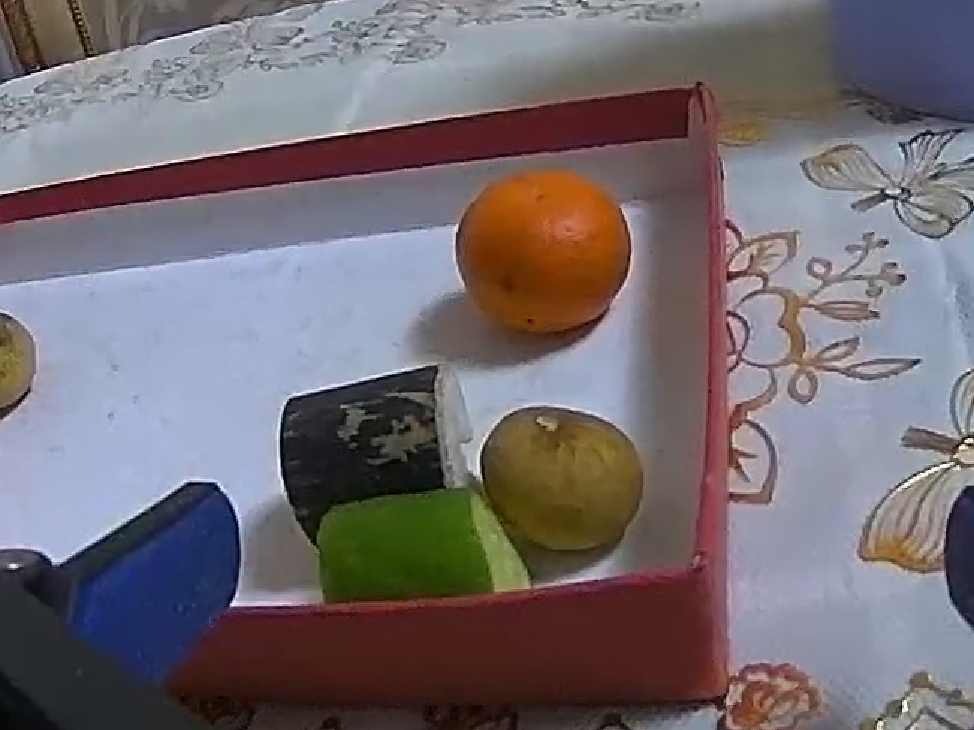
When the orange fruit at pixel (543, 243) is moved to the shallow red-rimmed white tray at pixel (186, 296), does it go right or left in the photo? Left.
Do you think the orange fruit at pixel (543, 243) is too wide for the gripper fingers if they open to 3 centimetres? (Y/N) Y.
